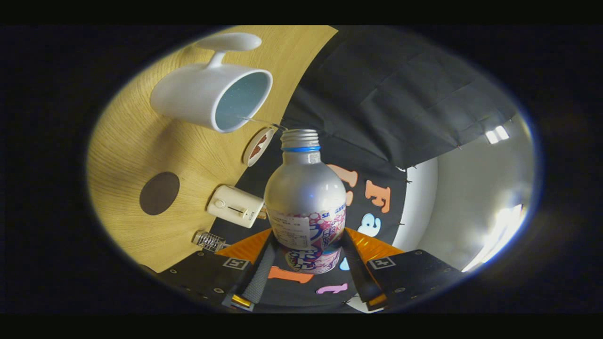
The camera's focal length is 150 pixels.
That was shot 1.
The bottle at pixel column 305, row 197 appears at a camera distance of ten centimetres.
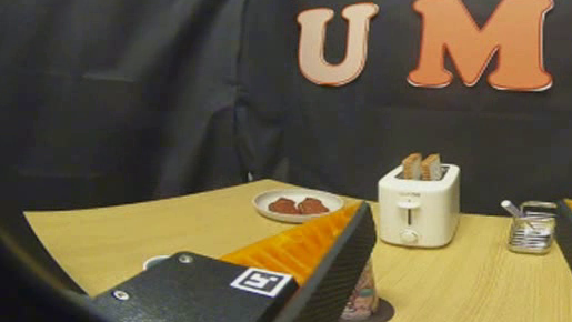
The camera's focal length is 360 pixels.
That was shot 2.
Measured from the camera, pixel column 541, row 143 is sixty-nine centimetres away.
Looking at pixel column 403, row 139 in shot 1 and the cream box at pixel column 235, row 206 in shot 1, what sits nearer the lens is the cream box at pixel column 235, row 206 in shot 1.
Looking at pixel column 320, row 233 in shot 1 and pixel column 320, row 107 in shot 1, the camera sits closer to pixel column 320, row 233 in shot 1.
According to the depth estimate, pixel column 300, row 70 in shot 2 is one hundred seventeen centimetres from the camera.
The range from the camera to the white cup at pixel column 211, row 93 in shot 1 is eight centimetres.
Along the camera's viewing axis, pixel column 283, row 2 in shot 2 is one hundred eighteen centimetres out.
